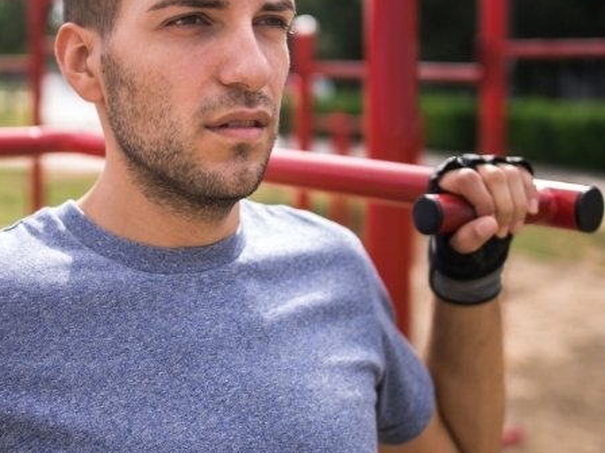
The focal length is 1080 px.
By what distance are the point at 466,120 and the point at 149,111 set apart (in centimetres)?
1836

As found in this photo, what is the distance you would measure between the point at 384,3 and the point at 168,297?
3.27 feet

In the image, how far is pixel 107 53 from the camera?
1.20m

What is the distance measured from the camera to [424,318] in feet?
23.8

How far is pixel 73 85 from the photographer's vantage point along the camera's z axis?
128 centimetres

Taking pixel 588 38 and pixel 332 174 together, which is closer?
pixel 332 174

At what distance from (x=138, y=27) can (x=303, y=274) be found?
0.35 metres

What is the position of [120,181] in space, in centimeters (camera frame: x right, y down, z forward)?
(-21, -5, 121)

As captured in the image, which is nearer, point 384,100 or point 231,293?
point 231,293

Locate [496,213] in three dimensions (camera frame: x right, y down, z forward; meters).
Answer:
(0.23, -0.01, 1.29)

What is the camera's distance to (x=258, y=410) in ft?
3.58

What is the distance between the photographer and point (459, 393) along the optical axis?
149 cm

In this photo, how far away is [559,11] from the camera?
781 inches

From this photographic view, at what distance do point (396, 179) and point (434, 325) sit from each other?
0.79 ft

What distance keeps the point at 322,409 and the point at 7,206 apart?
1145 centimetres

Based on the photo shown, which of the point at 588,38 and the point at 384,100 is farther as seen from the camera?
the point at 588,38

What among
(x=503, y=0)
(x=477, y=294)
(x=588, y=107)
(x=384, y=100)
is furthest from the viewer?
(x=588, y=107)

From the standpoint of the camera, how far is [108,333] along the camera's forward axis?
108cm

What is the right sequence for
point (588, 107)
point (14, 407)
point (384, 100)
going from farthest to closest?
point (588, 107)
point (384, 100)
point (14, 407)

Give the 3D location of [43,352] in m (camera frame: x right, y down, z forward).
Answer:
(-0.25, 0.12, 1.04)

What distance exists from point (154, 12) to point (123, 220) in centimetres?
23

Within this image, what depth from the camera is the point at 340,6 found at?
2045 cm

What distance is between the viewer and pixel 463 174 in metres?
1.28
